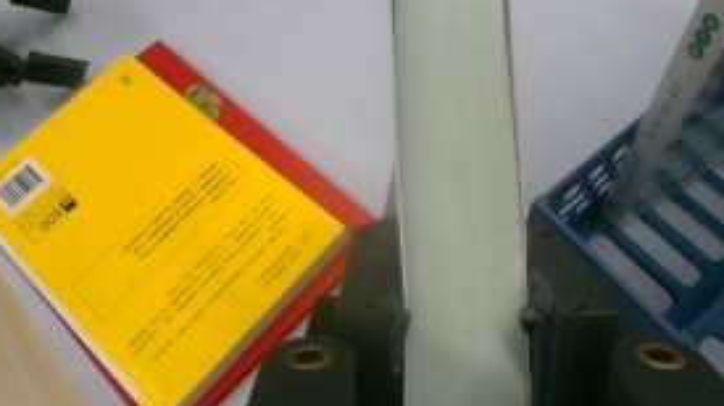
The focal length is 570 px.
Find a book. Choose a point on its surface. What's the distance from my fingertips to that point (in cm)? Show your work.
Where the fingertips would meet: at (442, 258), depth ≈ 11.2 cm
Book: at (167, 238), depth ≈ 34.1 cm
Forward = object depth - fingertip depth = 34.1 - 11.2 = 22.9 cm
Right of the fingertips ≈ -14.6 cm
Down from the fingertips ≈ 0.2 cm
Total distance = √(forward² + right² + down²) = √(22.9² + (-14.6)² + 0.2²) = 27.2 cm
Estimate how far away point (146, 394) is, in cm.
30.3
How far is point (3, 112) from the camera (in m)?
0.43
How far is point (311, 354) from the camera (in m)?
0.07
